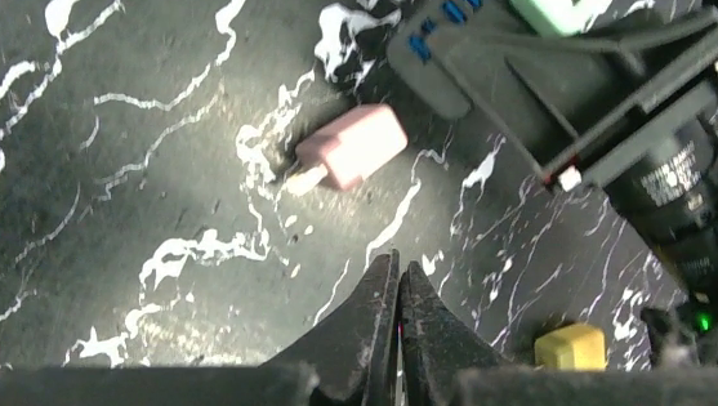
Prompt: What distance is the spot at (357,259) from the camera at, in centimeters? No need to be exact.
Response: Its depth is about 33 cm.

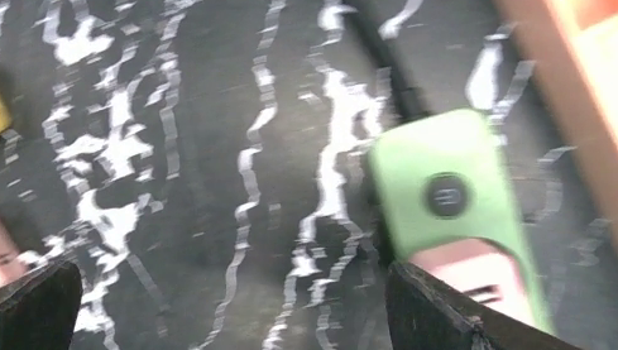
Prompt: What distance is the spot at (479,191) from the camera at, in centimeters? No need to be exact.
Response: Its depth is about 21 cm.

